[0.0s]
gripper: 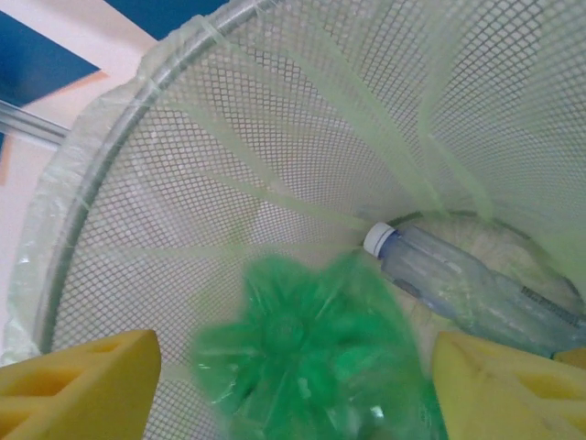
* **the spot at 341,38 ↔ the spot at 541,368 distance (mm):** 123
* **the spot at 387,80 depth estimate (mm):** 154
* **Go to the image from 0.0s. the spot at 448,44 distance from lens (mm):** 123
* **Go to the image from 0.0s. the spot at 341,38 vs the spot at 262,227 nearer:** spot at 341,38
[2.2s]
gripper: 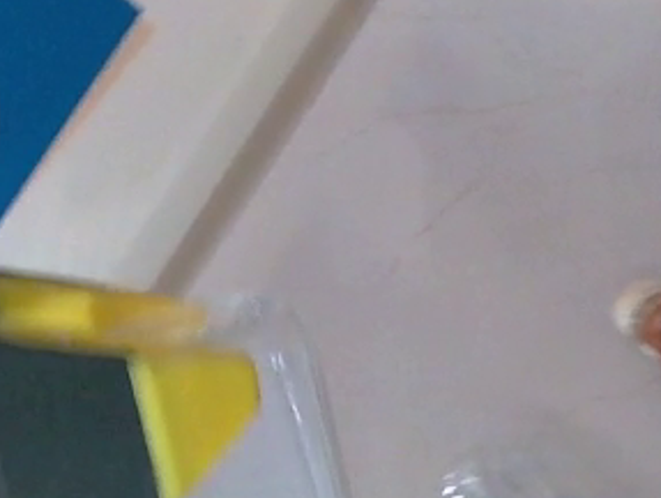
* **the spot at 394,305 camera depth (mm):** 605
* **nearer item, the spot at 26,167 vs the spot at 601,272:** spot at 601,272
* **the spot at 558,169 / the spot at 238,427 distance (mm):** 419
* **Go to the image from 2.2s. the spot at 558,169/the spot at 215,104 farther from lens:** spot at 215,104
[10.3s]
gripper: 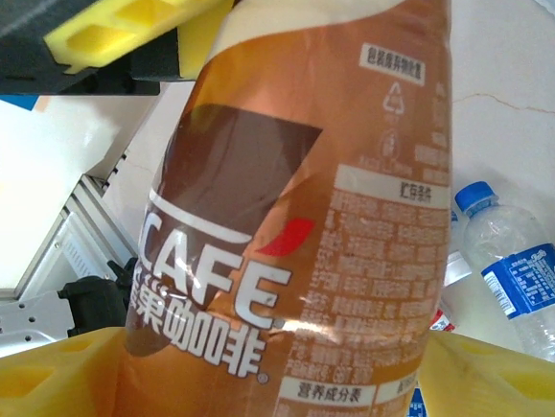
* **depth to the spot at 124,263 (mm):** 576
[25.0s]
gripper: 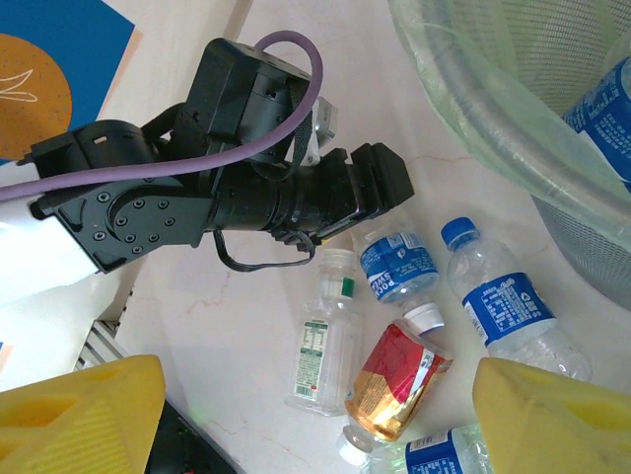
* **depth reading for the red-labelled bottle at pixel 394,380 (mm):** 321
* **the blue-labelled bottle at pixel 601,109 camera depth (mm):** 196
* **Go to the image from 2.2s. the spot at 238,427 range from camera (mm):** 211
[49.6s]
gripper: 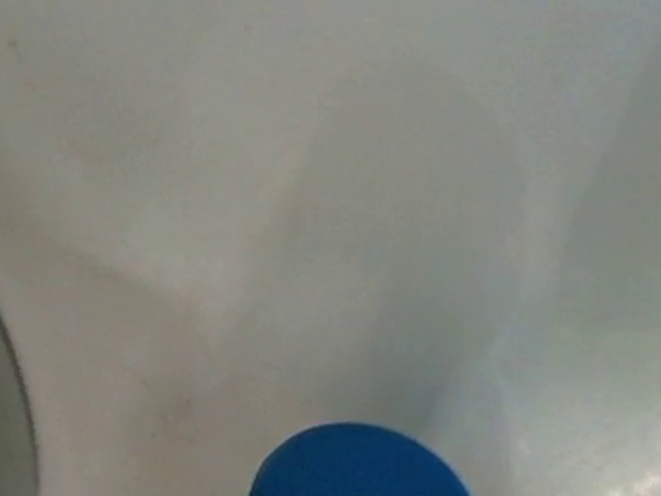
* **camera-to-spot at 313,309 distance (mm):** 114
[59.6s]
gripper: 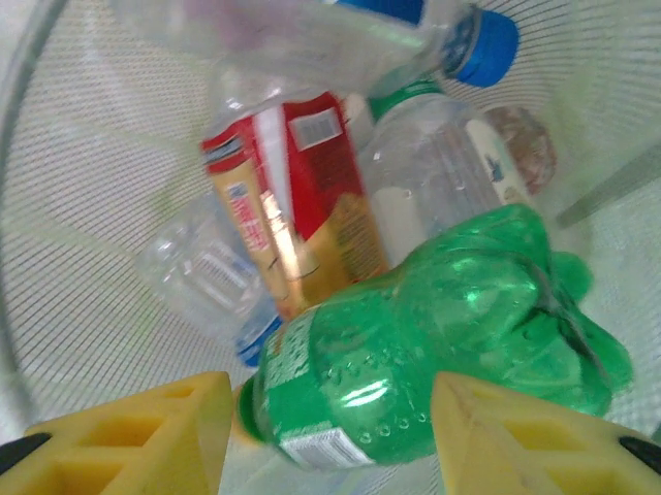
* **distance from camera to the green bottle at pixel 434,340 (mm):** 100
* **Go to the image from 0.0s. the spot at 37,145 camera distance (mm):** 691
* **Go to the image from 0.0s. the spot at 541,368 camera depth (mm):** 72
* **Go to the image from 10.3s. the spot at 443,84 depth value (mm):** 64
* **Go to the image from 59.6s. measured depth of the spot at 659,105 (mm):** 111
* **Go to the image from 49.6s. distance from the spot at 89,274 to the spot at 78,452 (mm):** 48
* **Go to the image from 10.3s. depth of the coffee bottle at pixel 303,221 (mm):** 54
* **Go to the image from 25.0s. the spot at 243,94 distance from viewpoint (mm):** 225
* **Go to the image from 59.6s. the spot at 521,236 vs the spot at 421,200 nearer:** spot at 521,236
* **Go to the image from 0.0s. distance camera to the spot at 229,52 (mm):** 146
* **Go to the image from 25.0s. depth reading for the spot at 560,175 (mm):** 90
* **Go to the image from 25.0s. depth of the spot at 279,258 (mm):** 495
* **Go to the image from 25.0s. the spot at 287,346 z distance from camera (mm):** 457
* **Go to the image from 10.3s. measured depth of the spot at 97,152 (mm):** 665
